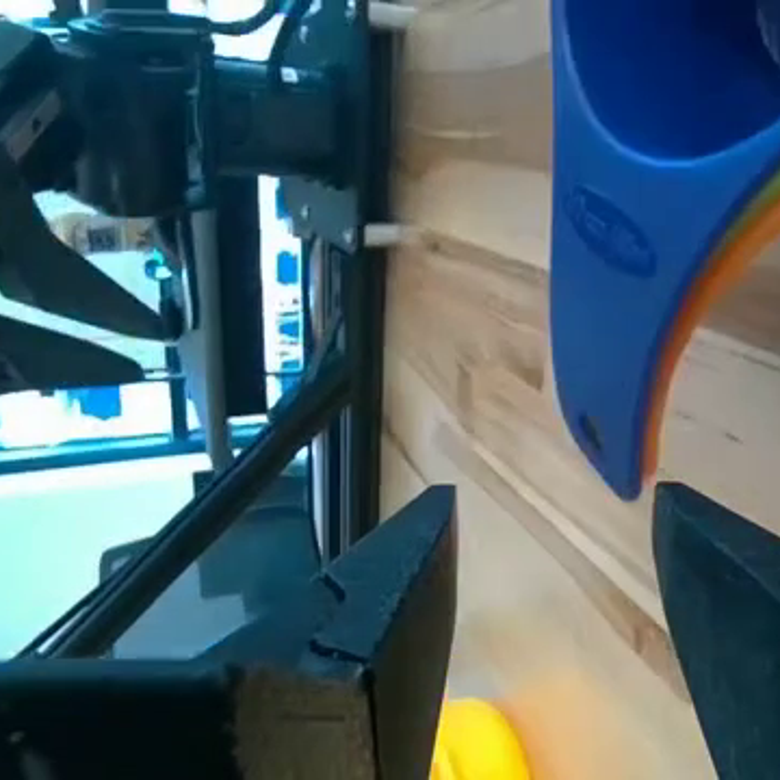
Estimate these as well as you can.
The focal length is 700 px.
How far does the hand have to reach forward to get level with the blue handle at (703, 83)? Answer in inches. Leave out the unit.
1.2
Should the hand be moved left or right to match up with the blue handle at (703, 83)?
right
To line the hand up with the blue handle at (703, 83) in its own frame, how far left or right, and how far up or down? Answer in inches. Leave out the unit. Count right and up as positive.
[0.9, 2.5]
